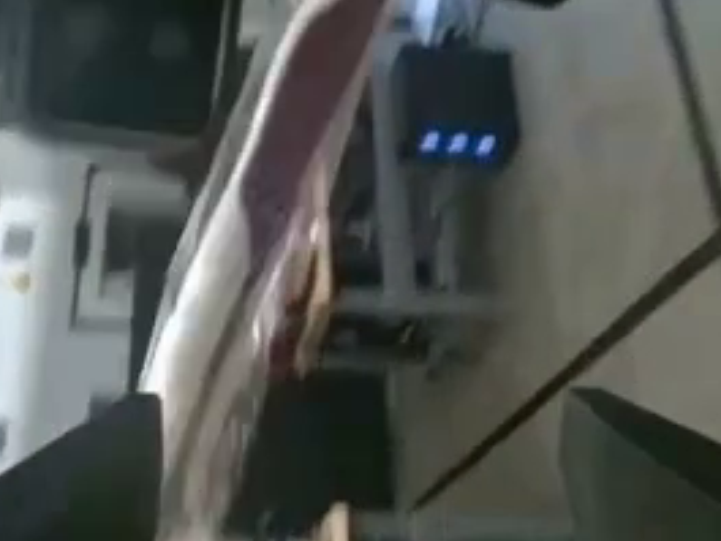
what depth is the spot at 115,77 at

17.3 cm

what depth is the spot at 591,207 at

312.2 cm

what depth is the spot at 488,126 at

385.2 cm

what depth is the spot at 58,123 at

17.0 cm

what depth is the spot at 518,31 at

397.2 cm

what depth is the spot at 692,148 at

250.8 cm

